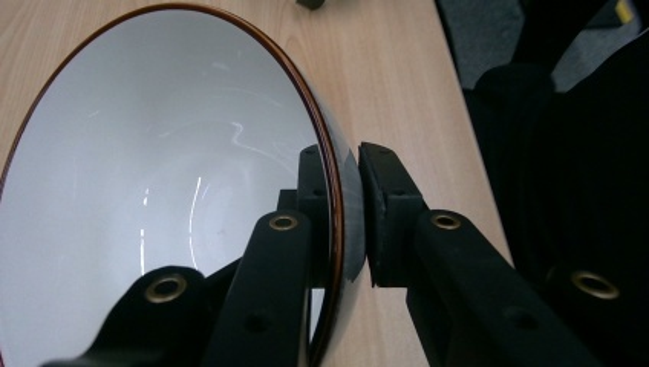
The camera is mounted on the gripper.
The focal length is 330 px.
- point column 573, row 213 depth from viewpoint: 24 cm.
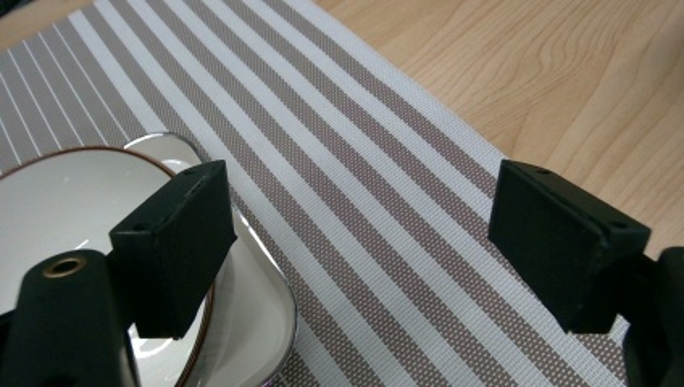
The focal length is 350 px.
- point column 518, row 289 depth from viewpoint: 17 cm.
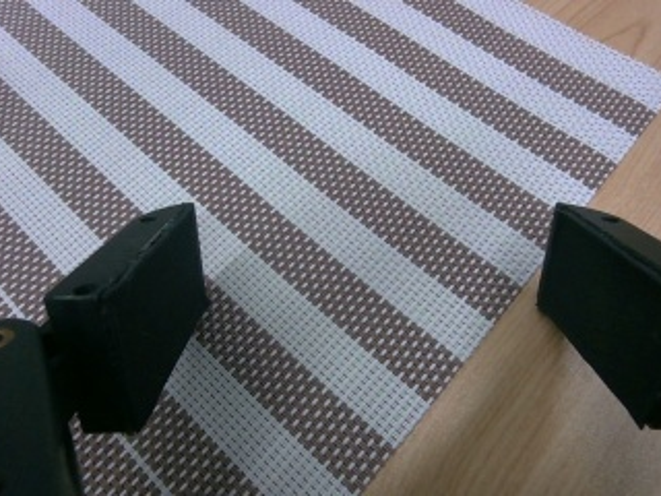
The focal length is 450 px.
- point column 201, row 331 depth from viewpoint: 10 cm.
